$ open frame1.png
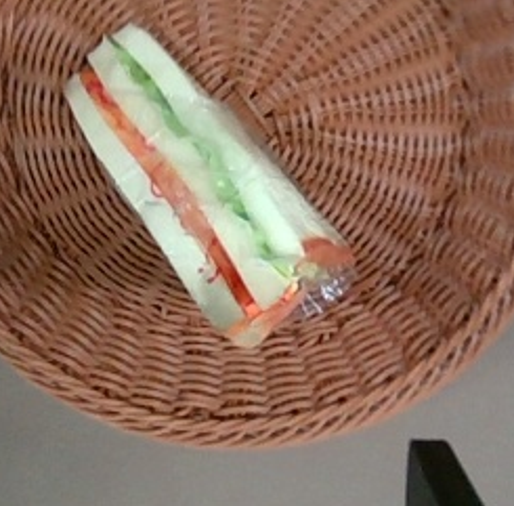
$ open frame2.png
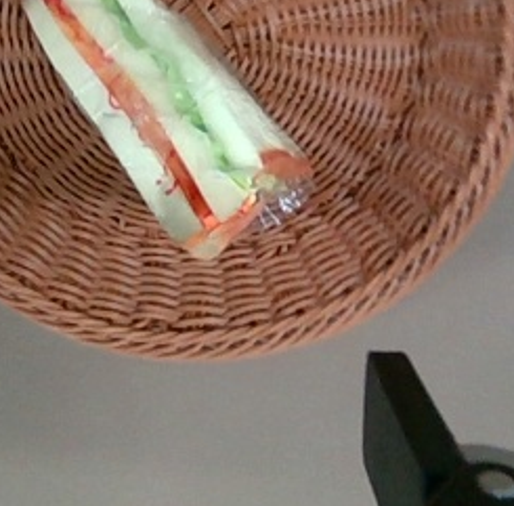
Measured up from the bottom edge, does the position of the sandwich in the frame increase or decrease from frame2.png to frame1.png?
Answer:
Decrease.
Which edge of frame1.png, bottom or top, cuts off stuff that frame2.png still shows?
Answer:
Bottom.
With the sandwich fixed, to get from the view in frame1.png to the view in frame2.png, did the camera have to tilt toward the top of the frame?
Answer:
No.
